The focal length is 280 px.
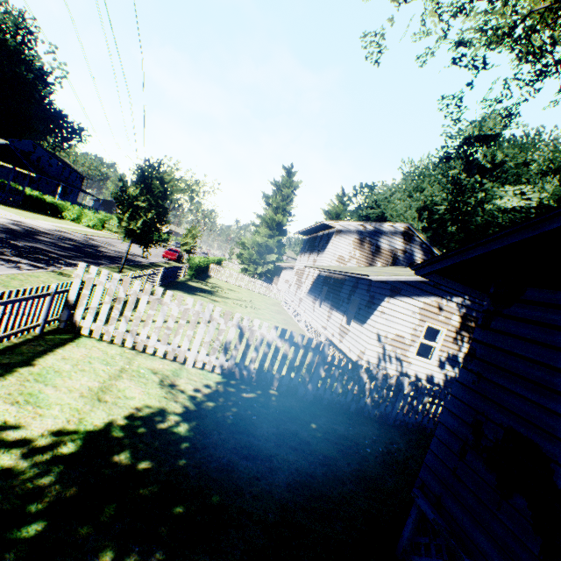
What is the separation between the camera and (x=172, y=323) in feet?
26.1

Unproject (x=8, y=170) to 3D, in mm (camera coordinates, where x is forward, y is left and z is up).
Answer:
(45406, 44058, 17808)

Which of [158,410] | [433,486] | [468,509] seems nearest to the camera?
[468,509]

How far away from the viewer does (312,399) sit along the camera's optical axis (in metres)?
8.78

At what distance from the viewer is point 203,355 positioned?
26.8 ft

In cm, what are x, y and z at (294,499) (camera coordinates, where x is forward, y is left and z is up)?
(473, -24, -369)

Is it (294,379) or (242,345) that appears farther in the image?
(242,345)

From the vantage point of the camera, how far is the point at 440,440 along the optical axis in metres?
4.30

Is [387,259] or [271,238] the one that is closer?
[387,259]

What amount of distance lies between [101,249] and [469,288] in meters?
27.4

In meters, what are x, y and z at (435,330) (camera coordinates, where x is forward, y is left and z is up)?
(21.89, -12.07, -3.87)

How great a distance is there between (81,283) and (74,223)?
127ft

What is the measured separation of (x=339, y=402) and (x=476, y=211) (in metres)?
25.7

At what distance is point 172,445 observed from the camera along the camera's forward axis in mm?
4934

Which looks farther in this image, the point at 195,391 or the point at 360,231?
the point at 360,231

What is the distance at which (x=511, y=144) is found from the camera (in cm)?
2958

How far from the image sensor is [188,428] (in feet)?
18.2

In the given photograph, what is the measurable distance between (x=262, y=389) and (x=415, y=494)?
16.1 feet

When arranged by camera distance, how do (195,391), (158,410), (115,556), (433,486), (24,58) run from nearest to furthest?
(115,556) → (433,486) → (158,410) → (195,391) → (24,58)

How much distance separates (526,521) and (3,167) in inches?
2628

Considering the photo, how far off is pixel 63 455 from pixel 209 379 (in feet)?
13.3

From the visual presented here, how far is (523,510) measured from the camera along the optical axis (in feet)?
10.0

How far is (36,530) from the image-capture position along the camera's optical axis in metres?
3.03
